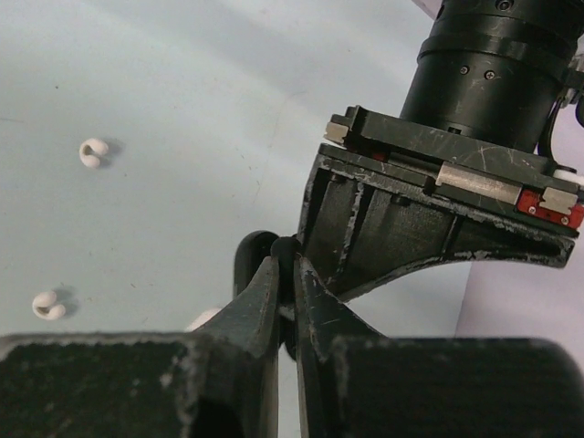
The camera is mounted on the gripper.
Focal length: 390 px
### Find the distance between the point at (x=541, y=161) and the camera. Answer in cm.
Around 12.8 cm.

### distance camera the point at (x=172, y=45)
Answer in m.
Around 0.418 m.

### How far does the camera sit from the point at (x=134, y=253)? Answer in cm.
Around 39.2 cm.

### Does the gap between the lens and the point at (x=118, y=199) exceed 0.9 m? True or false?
False.

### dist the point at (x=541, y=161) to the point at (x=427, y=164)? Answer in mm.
Around 39 mm.

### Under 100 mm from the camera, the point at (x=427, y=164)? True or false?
False.

